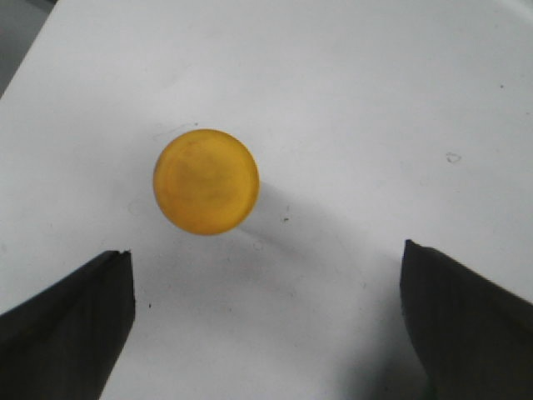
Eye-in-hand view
Quick one: is the yellow button at <206, 175> under 24 millimeters wide? no
Distance of the yellow button at <206, 175> from the lens? 147 millimeters
